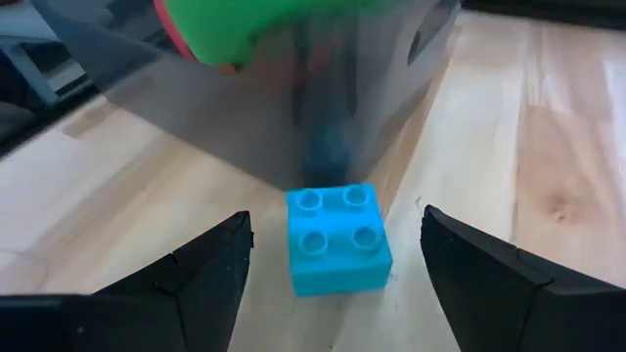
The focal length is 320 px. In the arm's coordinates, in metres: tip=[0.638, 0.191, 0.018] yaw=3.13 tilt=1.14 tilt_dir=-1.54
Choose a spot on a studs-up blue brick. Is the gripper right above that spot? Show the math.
Studs-up blue brick: at (337, 241)
Where the gripper would land: (342, 227)
Gap right in the picture ≈ -0.002 m
Gap up in the picture ≈ -0.008 m
Picture right, in the arm's axes = (cos(yaw), sin(yaw)) = (cos(3.13), sin(3.13)) = (-1.000, 0.012)
Picture up, in the arm's axes = (-sin(yaw), cos(yaw)) = (-0.012, -1.000)
Move = gap right × picture right + gap up × picture up = -0.002 × (-1.000, 0.012) + (-0.008) × (-0.012, -1.000) = (0.002, 0.008) m
New position = tip + move = (0.638, 0.191) + (0.002, 0.008) = (0.640, 0.199) m
Distance to move = √(0.002² + 0.008²) = 0.008 m
Lined up (within 0.02 m)? 0.008 < 0.02, so yes
